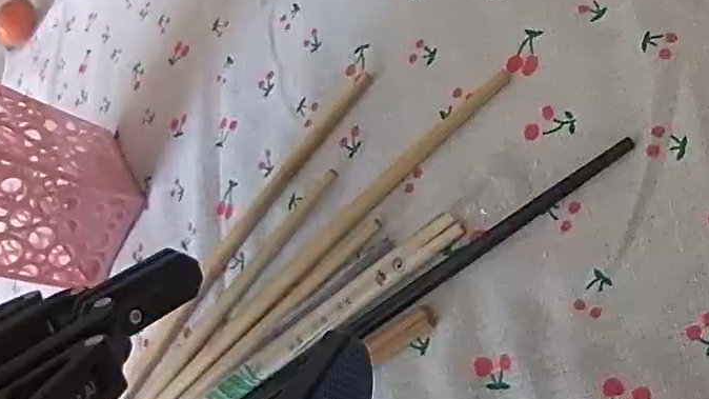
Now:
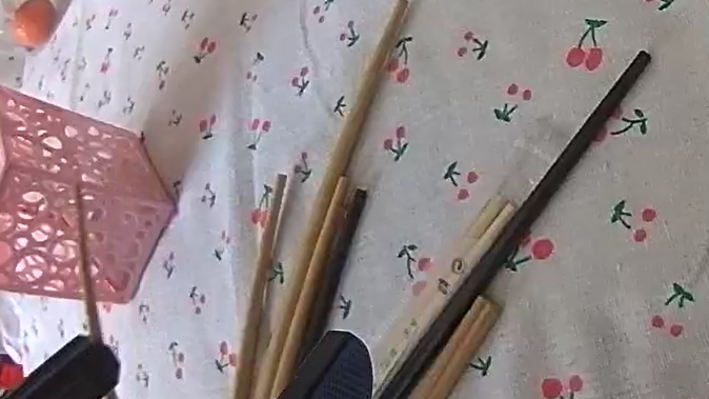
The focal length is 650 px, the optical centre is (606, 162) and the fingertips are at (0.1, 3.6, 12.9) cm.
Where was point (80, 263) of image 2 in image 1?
[54, 250]
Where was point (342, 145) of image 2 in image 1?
[302, 145]
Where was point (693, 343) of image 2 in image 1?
[611, 325]
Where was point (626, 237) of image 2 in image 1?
[553, 227]
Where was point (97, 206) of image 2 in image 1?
[72, 197]
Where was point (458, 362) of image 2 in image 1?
[399, 342]
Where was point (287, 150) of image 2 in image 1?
[252, 147]
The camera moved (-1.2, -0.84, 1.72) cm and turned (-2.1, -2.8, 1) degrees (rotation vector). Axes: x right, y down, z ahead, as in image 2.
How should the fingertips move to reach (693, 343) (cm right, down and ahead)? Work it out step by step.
Match in image 1: (611, 325)
Lens distortion: small
Without the rotation = (611, 325) rotated by (2.1, 2.8, -1) degrees = (645, 300)
Disparity in x = 645 − 693 = -48 px
Pixels from centre = 645 − 606 = 39 px
Depth = (focal length × move right − pixels from centre × move ahead) / disparity = (650 × (-1.2) − 39 × 1.72) / (-48) = (-780 − 67.08) / (-48) = -847.08 / (-48) = 17.6 cm
Right of the camera ≈ 2.4 cm
Down from the camera ≈ 5.1 cm
Offset = (right, down, depth) − fingertips = (2.4, 5.1, 17.6) − (0.1, 3.6, 12.9) = (2.3, 1.5, 4.7) cm
Would the fingertips close on that exact spot? no
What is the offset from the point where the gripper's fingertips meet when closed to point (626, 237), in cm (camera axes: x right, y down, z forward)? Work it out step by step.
Match in image 1: (553, 227)
Lens distortion: small
Without the rotation = (553, 227) rotated by (2.1, 2.8, -1) degrees = (586, 203)
Disparity in x = 586 − 626 = -40 px
Pixels from centre = 586 − 606 = -20 px
Depth = (focal length × move right − pixels from centre × move ahead) / disparity = (650 × (-1.2) − (-20) × 1.72) / (-40) = (-780 − (-34.4)) / (-40) = -745.6 / (-40) = 18.6 cm
Right of the camera = (x − centre x) × depth / focal length = (626 − 606) × 18.6 / 650 = 0.6 cm
Down from the camera = (y − centre y) × depth / focal length = (237 − 162) × 18.6 / 650 = 2.1 cm
Offset = (right, down, depth) − fingertips = (0.6, 2.1, 18.6) − (0.1, 3.6, 12.9) = (0.5, -1.5, 5.7) cm
Would the fingertips close on that exact spot? no
